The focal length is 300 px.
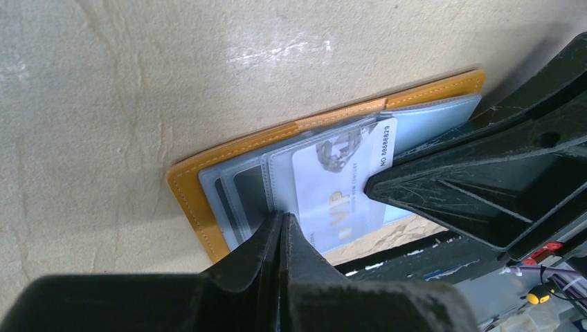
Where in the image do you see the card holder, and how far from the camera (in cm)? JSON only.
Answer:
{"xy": [190, 189], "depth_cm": 12.7}

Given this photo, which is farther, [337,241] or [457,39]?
[337,241]

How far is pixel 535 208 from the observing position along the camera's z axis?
0.14 metres

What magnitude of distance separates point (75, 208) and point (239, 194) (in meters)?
0.06

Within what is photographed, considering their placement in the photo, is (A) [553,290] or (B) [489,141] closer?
(B) [489,141]

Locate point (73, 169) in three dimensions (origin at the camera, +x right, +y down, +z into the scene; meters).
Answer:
(-0.081, 0.000, 0.105)

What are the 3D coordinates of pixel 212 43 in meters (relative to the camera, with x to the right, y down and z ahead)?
(-0.028, -0.041, 0.097)

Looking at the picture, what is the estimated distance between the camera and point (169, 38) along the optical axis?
91mm

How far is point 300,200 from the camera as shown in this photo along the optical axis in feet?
0.49

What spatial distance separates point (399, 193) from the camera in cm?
15.9

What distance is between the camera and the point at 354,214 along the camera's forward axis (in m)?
0.18

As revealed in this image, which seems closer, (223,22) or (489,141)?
(223,22)

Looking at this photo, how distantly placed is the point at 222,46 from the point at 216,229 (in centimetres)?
8.7

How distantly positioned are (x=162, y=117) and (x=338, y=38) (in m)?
0.07

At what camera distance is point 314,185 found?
0.15m

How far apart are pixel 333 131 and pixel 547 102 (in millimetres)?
99

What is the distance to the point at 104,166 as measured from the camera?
0.11 metres

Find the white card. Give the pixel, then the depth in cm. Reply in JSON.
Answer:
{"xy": [339, 189], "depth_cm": 15.6}

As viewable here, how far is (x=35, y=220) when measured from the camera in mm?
112
